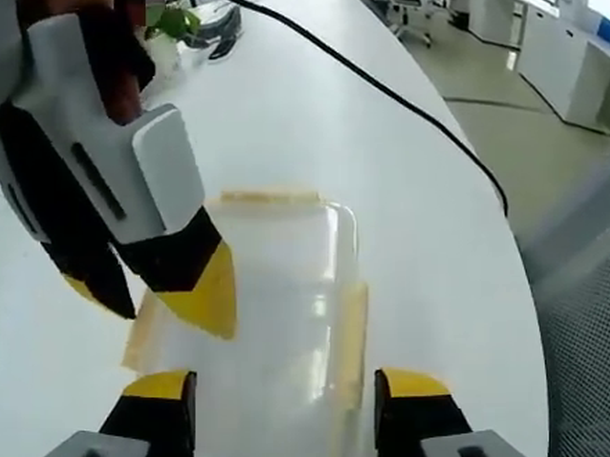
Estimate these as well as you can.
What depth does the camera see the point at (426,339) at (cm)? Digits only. 18.4
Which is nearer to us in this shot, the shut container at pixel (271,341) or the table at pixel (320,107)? shut container
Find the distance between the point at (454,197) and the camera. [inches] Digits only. 9.9
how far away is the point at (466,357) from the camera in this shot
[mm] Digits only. 170
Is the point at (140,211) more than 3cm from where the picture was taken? Yes.
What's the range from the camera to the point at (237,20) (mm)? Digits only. 602
